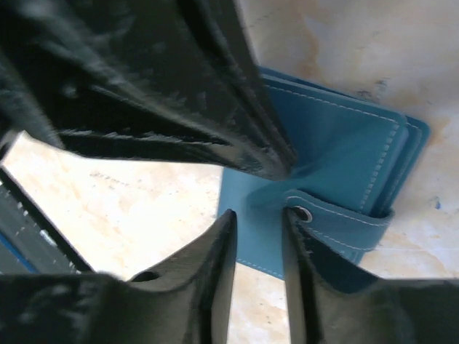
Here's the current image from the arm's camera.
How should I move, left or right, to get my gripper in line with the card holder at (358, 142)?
right
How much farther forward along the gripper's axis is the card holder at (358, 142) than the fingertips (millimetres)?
6mm
